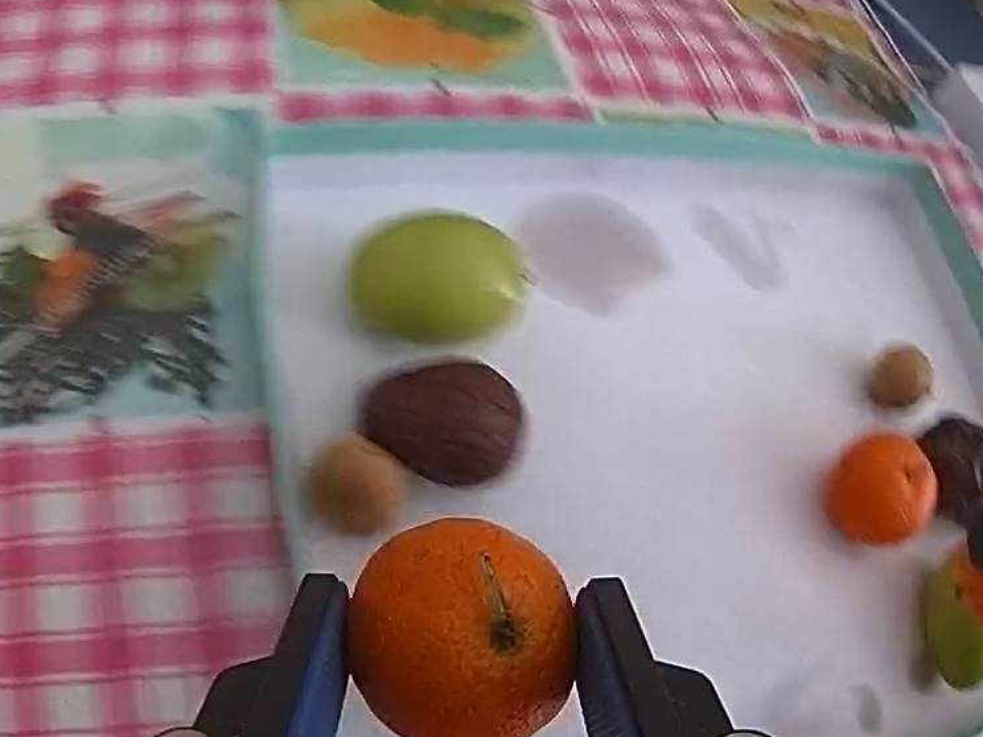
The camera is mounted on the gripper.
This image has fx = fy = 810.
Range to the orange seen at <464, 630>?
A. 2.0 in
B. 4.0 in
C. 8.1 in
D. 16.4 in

B

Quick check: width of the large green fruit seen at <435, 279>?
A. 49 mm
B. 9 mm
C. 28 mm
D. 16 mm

A

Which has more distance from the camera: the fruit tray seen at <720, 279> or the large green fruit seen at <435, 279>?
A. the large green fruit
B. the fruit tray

B

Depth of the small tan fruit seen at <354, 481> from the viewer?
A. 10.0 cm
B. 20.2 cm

B

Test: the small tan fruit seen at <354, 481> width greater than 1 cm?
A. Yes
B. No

A

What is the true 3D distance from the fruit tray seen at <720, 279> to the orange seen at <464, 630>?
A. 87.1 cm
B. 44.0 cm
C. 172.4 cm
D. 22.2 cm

D

